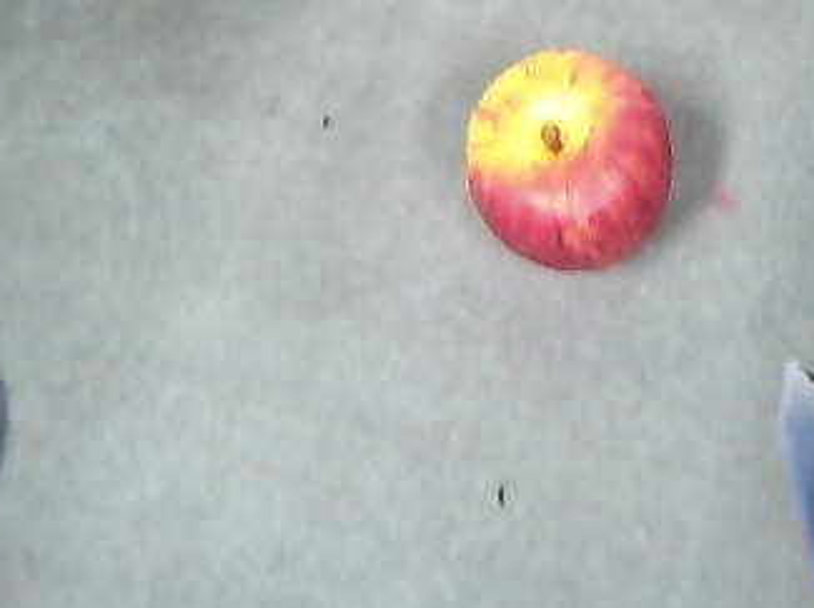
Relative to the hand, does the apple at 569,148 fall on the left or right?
right
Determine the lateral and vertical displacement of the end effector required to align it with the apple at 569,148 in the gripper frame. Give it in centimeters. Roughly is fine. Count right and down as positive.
5, 5
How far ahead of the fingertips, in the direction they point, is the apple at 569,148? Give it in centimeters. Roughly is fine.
23
